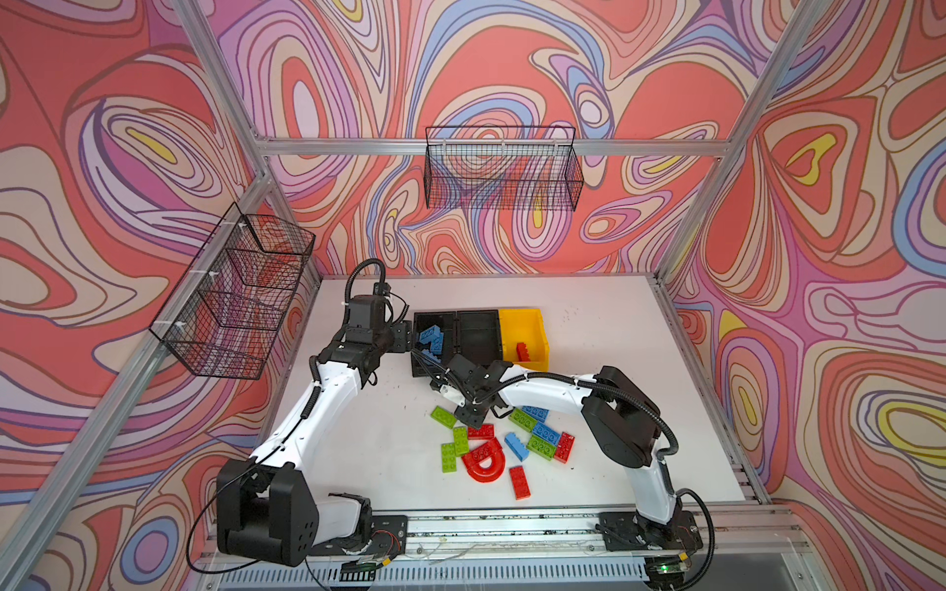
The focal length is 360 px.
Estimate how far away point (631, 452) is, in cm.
50.6
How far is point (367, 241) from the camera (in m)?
1.18
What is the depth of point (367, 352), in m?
0.59
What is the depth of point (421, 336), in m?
1.05
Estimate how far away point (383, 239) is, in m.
1.18
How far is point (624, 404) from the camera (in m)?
0.56
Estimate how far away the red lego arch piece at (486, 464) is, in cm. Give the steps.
Endpoints: (468, 474), (503, 453)
Real size ~ 9.3 cm
Apparent size = sqrt((503 - 468)**2 + (474 - 453)**2) = 41 px
Distance = focal length * real size / apparent size = 360 * 9.3 / 41 = 81.7 cm
